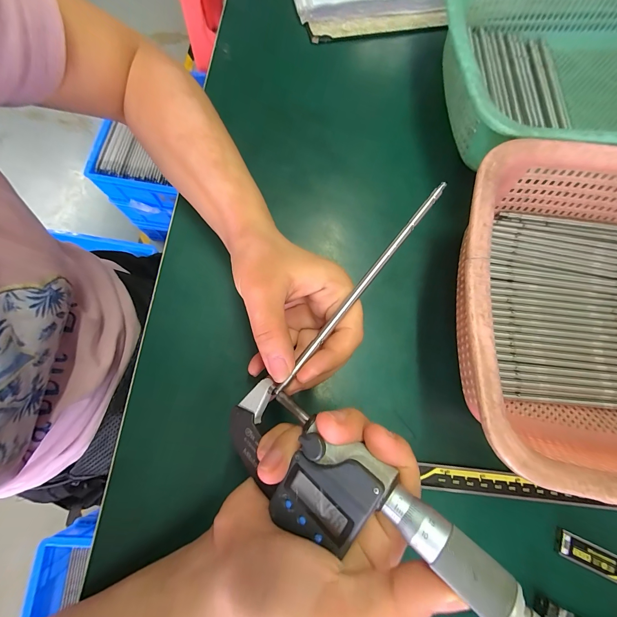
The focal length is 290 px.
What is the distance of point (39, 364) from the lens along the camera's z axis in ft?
0.69

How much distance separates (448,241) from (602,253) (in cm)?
12.1

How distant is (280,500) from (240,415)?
51 millimetres

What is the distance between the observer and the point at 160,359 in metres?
0.23

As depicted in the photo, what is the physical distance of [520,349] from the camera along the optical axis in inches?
8.80

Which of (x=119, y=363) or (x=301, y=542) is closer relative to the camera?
(x=301, y=542)

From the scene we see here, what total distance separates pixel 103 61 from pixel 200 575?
326 millimetres

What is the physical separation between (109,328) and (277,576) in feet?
0.89

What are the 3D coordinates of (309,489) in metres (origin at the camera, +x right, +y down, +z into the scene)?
(0.001, 0.085, 0.137)

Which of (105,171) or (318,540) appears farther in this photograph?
(105,171)

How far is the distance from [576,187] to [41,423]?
465mm

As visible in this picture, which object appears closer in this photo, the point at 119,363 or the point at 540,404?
the point at 540,404

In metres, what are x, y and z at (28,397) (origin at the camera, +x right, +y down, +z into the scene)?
(-0.197, 0.063, 0.205)

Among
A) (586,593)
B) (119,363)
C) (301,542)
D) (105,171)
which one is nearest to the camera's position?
(301,542)

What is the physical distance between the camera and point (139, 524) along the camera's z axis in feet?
0.65

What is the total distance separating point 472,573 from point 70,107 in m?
0.36

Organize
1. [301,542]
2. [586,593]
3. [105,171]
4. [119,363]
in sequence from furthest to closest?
[105,171]
[119,363]
[586,593]
[301,542]

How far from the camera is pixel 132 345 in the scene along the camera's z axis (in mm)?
322

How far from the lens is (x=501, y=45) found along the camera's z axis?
298mm

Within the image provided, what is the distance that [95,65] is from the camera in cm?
20.7

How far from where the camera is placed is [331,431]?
13.4 centimetres

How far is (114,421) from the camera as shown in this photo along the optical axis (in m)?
0.30

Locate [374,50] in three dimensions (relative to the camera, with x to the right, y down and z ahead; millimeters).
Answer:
(73, -284, 321)
